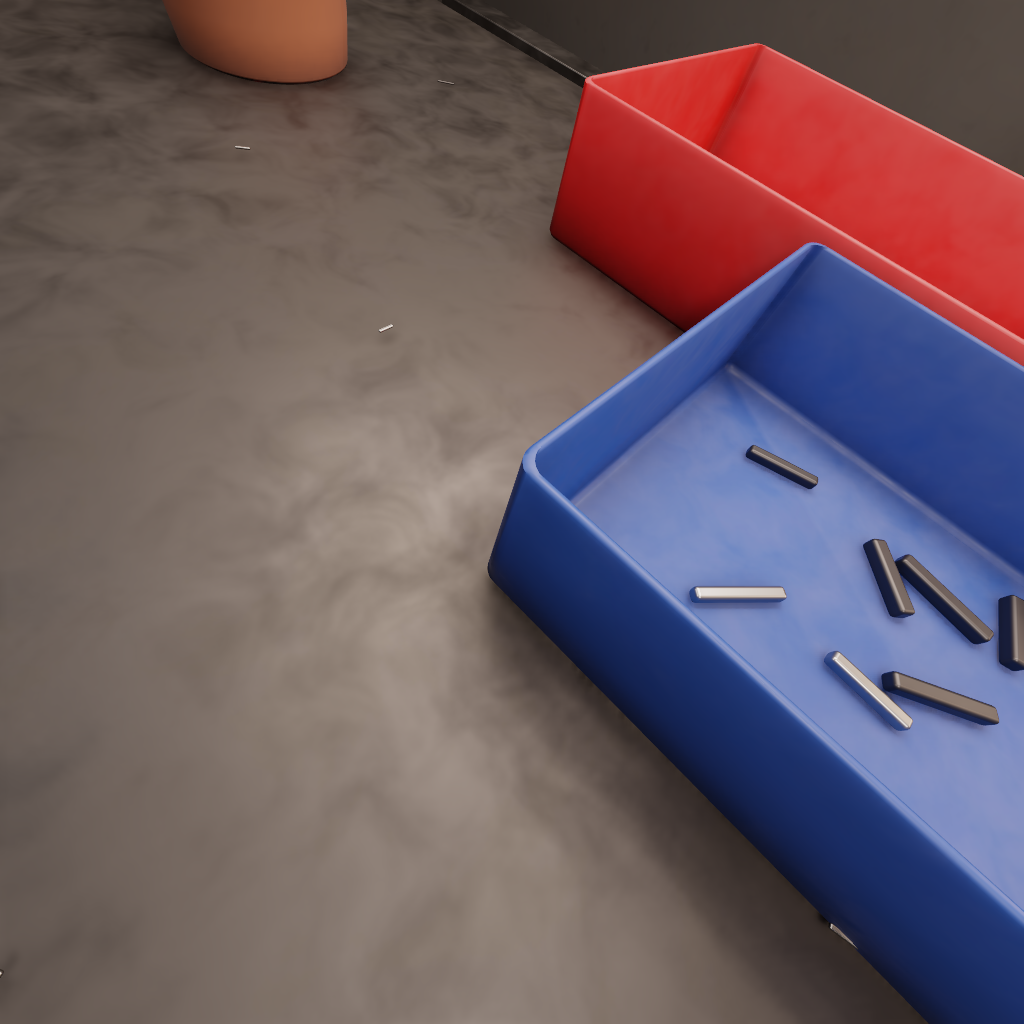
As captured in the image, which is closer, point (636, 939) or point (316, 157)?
point (636, 939)

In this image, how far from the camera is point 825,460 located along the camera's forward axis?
0.390 m

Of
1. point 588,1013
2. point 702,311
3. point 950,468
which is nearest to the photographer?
point 588,1013

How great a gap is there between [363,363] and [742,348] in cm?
32.7

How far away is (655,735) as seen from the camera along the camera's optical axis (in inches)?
9.58

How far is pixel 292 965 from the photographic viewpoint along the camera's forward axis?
0.190 m

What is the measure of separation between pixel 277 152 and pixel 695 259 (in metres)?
0.442

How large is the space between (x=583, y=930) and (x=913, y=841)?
14.4 cm

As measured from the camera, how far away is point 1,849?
192 millimetres

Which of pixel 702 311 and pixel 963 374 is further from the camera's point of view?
pixel 702 311

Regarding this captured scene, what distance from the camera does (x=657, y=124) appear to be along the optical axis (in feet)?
1.198

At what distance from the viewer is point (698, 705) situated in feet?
0.640

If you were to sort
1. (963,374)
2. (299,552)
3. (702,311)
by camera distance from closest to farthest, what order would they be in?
(299,552), (963,374), (702,311)

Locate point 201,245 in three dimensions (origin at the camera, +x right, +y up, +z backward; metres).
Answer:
(-0.265, 0.227, -0.393)

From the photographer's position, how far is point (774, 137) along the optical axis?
1.890 ft

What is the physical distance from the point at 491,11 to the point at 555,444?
113.5 centimetres

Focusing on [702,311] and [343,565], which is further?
[702,311]

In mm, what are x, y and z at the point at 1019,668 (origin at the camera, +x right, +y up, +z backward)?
(343, -106, -311)

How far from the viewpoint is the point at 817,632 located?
1.003ft

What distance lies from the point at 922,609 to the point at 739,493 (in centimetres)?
14.8

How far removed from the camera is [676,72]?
462 mm

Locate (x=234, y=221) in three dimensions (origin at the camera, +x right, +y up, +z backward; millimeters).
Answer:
(-251, 262, -416)

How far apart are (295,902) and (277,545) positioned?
0.174 meters
